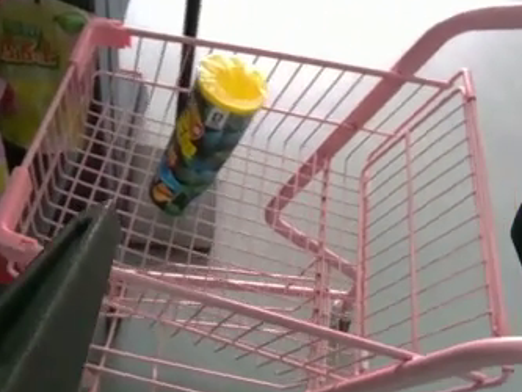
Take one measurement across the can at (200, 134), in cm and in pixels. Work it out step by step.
Real size ≈ 6.5 cm
Endpoints: (176, 125), (234, 148)
Apparent size = √((234 - 176)² + (148 - 125)²) = 62 px
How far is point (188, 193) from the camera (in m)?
0.590
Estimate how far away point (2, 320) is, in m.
0.087
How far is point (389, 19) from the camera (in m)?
2.091
